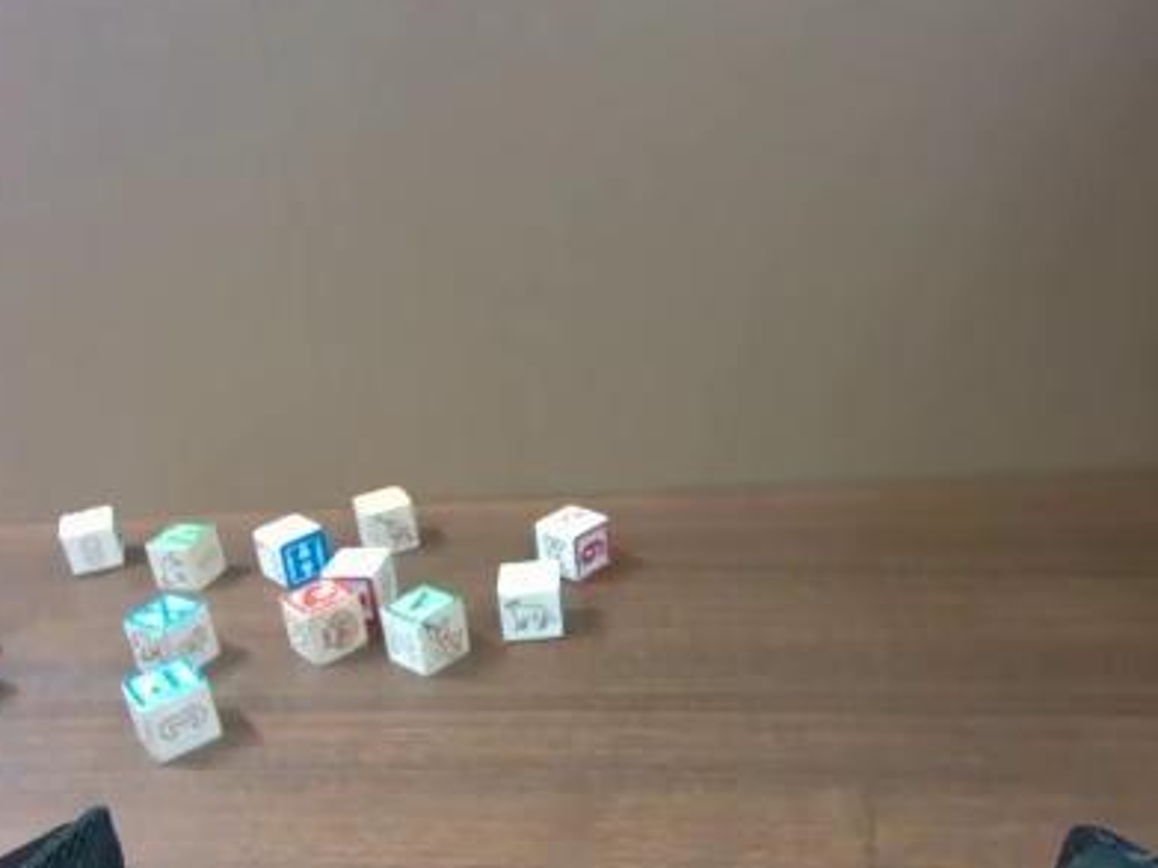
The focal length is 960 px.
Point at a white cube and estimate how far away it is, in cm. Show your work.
Location: (170, 697)
Endpoints: (159, 666), (187, 751)
Span in the image = √((187 - 159)² + (751 - 666)²) = 89 px
Real span ≈ 3.9 cm
Depth = focal length · real span / span in the image = 960 · 3.9 / 89 = 42.1 cm
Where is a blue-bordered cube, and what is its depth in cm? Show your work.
Location: (288, 540)
Endpoints: (259, 562), (327, 540)
Span in the image = √((327 - 259)² + (562 - 540)²) = 71 px
Real span ≈ 4.0 cm
Depth = focal length · real span / span in the image = 960 · 4.0 / 71 = 54.1 cm
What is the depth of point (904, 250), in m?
0.55
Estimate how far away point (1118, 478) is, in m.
0.59
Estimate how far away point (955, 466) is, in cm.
61.1
